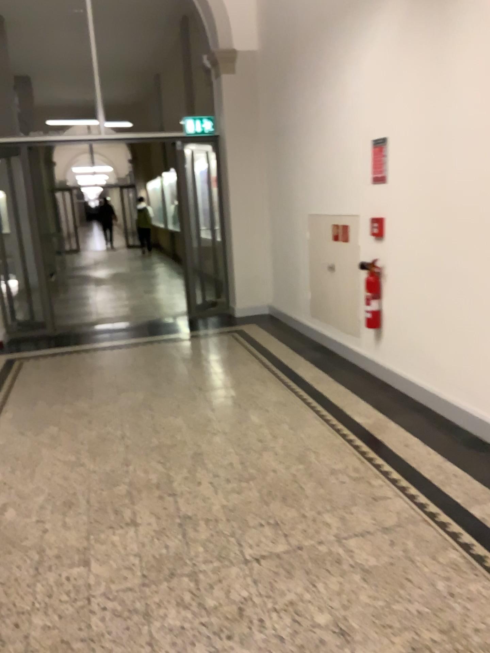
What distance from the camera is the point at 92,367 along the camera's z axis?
16.2 ft

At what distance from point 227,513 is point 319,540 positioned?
47 cm

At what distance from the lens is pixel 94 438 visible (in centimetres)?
339

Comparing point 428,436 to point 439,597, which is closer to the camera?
point 439,597

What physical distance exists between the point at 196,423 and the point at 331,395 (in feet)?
3.34

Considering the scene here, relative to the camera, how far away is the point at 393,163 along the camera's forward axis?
3699mm

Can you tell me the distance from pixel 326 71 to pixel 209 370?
264 centimetres

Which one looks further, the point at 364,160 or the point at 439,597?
the point at 364,160

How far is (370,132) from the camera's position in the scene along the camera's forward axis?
12.9 ft

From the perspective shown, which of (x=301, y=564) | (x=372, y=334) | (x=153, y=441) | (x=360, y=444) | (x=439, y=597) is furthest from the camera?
(x=372, y=334)

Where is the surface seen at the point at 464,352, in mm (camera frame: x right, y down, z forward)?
(1276, 189, 3170)

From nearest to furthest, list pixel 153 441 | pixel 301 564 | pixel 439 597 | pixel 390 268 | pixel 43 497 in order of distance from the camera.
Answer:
pixel 439 597, pixel 301 564, pixel 43 497, pixel 153 441, pixel 390 268

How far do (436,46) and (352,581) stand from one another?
111 inches

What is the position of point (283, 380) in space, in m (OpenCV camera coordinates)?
(0.31, 0.48, 4.34)

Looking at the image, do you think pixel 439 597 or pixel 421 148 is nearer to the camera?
pixel 439 597

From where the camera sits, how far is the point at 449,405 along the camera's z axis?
334 centimetres

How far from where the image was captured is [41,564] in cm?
222

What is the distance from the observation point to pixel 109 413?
381 cm

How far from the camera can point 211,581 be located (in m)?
2.06

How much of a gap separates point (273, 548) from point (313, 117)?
147 inches

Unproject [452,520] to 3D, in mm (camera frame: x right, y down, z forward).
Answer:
(898, 869, 2367)

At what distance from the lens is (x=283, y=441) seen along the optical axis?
3.22 meters

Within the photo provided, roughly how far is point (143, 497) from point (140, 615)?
2.66 ft
